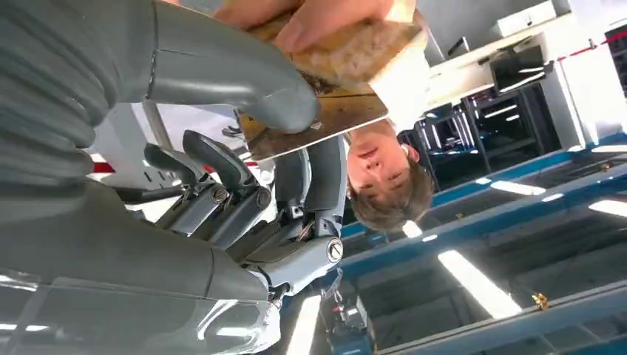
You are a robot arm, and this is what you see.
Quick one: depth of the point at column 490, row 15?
2.42 m.
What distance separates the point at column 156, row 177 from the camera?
1.32 m.
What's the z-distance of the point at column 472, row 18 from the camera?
2.45 m.
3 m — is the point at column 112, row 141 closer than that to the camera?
Yes.
